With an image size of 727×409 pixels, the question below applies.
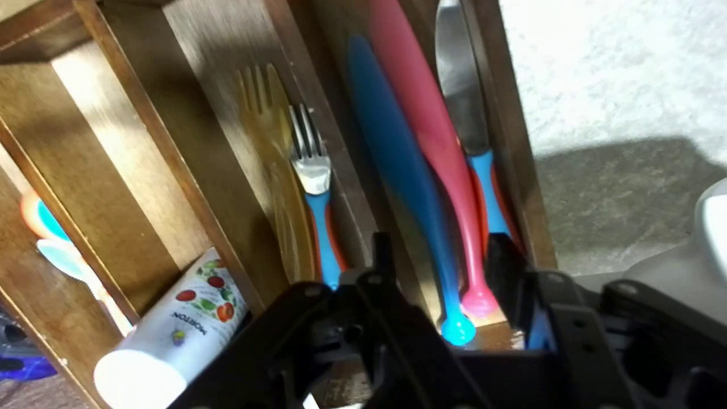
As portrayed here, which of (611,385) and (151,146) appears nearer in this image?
(611,385)

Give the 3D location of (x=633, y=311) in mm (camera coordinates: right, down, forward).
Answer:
(71, 28, 112)

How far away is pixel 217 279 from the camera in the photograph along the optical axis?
22.1 centimetres

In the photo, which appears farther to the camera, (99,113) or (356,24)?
(99,113)

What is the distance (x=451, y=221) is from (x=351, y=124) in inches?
2.64

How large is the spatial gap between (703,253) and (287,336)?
371mm

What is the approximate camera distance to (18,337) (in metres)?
0.593

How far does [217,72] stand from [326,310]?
5.88 inches

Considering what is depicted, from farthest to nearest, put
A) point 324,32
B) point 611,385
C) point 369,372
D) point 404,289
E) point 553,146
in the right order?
1. point 553,146
2. point 404,289
3. point 324,32
4. point 369,372
5. point 611,385

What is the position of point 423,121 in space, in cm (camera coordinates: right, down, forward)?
(2.5, -3.8, 18.4)

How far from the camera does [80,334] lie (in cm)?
26.5

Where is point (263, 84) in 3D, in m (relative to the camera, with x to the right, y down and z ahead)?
(-0.051, -0.061, 0.208)

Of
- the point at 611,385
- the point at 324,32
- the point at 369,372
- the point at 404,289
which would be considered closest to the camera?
the point at 611,385

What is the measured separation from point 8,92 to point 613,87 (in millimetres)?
895

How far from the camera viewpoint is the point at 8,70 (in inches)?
7.70

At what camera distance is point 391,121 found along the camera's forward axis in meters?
0.187

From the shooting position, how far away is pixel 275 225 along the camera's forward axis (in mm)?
244

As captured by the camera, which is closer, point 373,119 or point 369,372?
point 369,372

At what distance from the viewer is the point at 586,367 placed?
0.081 meters

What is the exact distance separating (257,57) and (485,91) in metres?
0.110

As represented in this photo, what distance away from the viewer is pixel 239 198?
220 mm

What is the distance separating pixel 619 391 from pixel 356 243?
0.172m

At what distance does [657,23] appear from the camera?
0.751 metres
